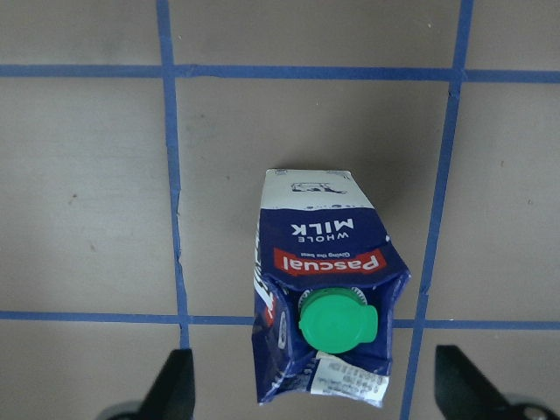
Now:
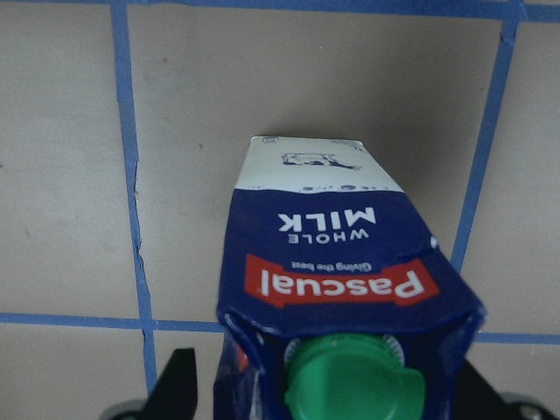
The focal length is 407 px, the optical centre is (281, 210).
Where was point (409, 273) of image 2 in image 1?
[371, 256]
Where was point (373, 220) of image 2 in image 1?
[351, 227]
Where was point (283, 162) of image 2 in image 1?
[292, 189]
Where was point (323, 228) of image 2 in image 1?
[320, 232]
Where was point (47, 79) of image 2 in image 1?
[114, 131]
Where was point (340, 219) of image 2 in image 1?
[331, 226]
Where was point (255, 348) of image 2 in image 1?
[282, 296]
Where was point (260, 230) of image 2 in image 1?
[280, 234]
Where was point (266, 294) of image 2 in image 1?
[286, 269]
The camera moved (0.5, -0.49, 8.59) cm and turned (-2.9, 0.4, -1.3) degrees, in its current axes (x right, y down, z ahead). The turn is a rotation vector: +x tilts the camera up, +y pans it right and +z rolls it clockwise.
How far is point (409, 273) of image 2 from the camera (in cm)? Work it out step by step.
In image 1: (371, 256)
Lens distortion: small
Without the rotation = (371, 256) rotated by (2.9, -0.4, 1.3) degrees = (367, 237)
Parallax in x = 367 − 409 = -42 px
Pixels from centre = 367 − 281 = 86 px
Depth = (focal length × move right − pixels from centre × move ahead) / parallax = (407 × 0.5 − 86 × 8.59) / (-42) = (203.5 − 738.74) / (-42) = -535.24 / (-42) = 12.7 cm
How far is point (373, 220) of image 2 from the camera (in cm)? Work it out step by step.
In image 1: (351, 227)
Lens distortion: small
Without the rotation = (351, 227) rotated by (2.9, -0.4, 1.3) degrees = (348, 208)
Parallax in x = 348 − 373 = -25 px
Pixels from centre = 348 − 281 = 67 px
Depth = (focal length × move right − pixels from centre × move ahead) / parallax = (407 × 0.5 − 67 × 8.59) / (-25) = (203.5 − 575.53) / (-25) = -372.03 / (-25) = 14.9 cm
